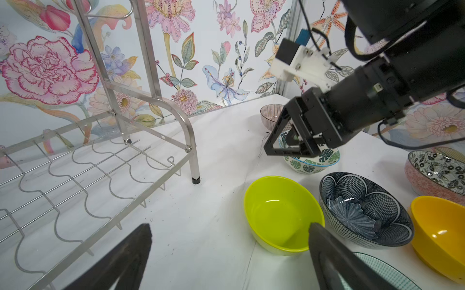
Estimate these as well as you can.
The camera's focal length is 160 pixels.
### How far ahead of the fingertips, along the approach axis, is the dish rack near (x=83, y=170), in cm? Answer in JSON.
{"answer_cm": 23}

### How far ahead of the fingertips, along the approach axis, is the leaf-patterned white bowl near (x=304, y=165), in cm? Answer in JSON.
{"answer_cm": 21}

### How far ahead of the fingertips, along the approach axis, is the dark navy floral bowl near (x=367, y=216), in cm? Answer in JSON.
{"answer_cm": 13}

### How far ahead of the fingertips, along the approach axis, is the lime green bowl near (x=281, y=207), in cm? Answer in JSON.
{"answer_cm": 14}

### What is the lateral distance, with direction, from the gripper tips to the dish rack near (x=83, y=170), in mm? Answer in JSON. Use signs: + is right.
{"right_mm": -309}

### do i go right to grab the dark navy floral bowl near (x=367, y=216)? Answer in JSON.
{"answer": true}

